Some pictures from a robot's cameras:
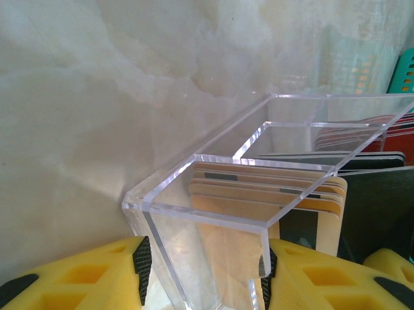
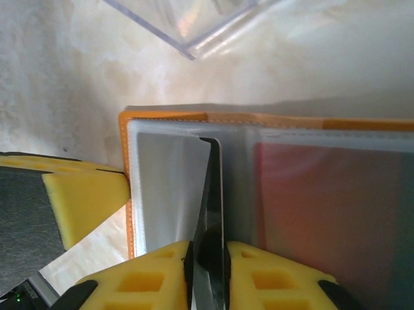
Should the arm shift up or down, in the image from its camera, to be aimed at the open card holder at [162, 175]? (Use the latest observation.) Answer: It's up.
